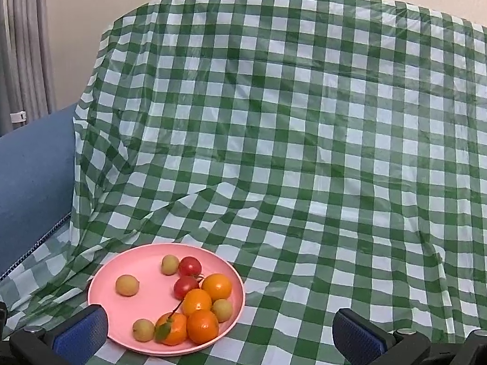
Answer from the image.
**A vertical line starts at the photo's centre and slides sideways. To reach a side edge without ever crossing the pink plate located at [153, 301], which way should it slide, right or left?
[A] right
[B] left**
A

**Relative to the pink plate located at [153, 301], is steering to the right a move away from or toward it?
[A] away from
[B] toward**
A

